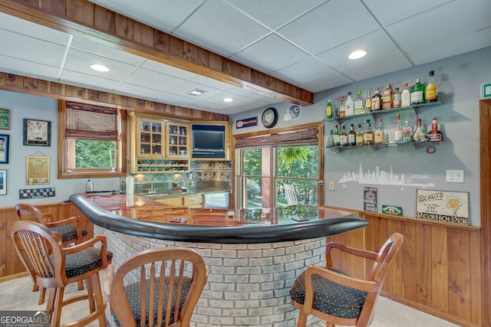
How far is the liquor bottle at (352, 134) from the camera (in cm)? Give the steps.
Edge pixels: (351, 123), (351, 145)
Real span: about 27.9 cm
Span in the image = 145 - 123 = 22 px
Focal length: about 240 px
Distance from the camera = focal length * real span / span in the image = 240 * 27.9 / 22 = 304.4 cm
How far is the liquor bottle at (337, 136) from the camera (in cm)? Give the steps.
Edge pixels: (336, 124), (336, 146)
Real span: about 28.7 cm
Span in the image = 146 - 124 = 22 px
Distance from the camera = focal length * real span / span in the image = 240 * 28.7 / 22 = 313.1 cm
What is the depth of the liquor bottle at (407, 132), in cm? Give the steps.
Edge pixels: (407, 120), (407, 142)
Real span: about 23.9 cm
Span in the image = 142 - 120 = 22 px
Distance from the camera = focal length * real span / span in the image = 240 * 23.9 / 22 = 260.7 cm
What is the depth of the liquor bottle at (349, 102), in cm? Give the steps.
Edge pixels: (349, 92), (349, 115)
Real span: about 30.2 cm
Span in the image = 115 - 92 = 23 px
Distance from the camera = focal length * real span / span in the image = 240 * 30.2 / 23 = 315.1 cm
